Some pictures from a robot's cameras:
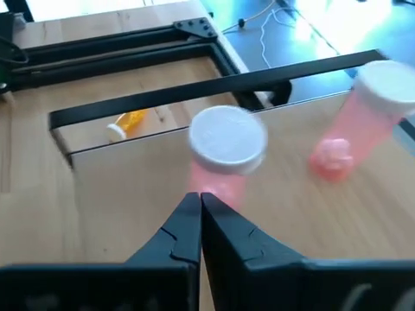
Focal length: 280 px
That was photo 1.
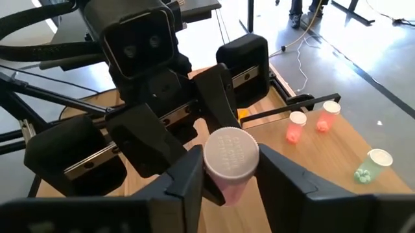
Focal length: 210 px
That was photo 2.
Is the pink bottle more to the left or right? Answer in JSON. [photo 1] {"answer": "right"}
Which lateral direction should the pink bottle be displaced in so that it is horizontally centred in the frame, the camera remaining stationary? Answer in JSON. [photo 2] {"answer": "left"}
